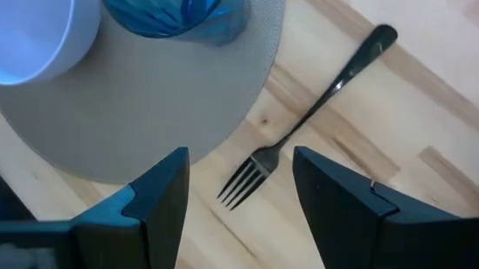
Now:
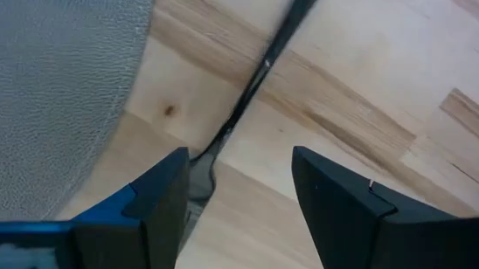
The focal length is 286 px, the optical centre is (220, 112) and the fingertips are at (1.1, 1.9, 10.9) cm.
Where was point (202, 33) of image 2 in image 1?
[286, 90]
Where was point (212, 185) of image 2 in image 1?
[276, 164]
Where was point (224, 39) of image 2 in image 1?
[296, 94]
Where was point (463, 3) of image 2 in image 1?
[436, 99]
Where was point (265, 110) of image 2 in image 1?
[310, 132]
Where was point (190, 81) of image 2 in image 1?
[276, 110]
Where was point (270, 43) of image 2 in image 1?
[318, 99]
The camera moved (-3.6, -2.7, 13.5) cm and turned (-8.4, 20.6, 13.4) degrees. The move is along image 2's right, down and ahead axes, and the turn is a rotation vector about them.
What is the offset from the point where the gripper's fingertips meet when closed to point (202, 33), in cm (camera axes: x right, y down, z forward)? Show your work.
In image 1: (286, 90)
Lens distortion: small
Corrected for the turn = (286, 90) rotated by (8.4, -20.6, -13.4) degrees = (171, 45)
Shift in x = 171 − 202 = -31 px
Pixels from centre = 171 − 220 = -49 px
Depth = (focal length × move right − pixels from centre × move ahead) / shift = (286 × (-3.6) − (-49) × 13.5) / (-31) = (-1029.6 − (-661.5)) / (-31) = -368.1 / (-31) = 11.9 cm
Right of the camera = (x − centre x) × depth / focal length = (202 − 220) × 11.9 / 286 = -0.7 cm
Down from the camera = (y − centre y) × depth / focal length = (33 − 112) × 11.9 / 286 = -3.3 cm
From the fingertips = (right, down, depth) − fingertips = (-0.7, -3.3, 11.9) − (1.1, 1.9, 10.9) = (-1.8, -5.2, 1.0) cm
Would closing now pinch that exact spot? no
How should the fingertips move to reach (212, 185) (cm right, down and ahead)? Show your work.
In image 1: (276, 164)
Lens distortion: small
Corrected for the turn = (276, 164) rotated by (8.4, -20.6, -13.4) degrees = (178, 119)
Shift in y = 119 − 185 = -66 px
Pixels from centre = 119 − 112 = 7 px
Depth = (focal length × move down − pixels from centre × move ahead) / shift = (286 × (-2.7) − 7 × 13.5) / (-66) = (-772.2 − 94.5) / (-66) = -866.7 / (-66) = 13.1 cm
Right of the camera = (x − centre x) × depth / focal length = (212 − 220) × 13.1 / 286 = -0.4 cm
Down from the camera = (y − centre y) × depth / focal length = (185 − 112) × 13.1 / 286 = 3.3 cm
From the fingertips = (right, down, depth) − fingertips = (-0.4, 3.3, 13.1) − (1.1, 1.9, 10.9) = (-1.5, 1.4, 2.2) cm
Would closing now pinch that exact spot? no
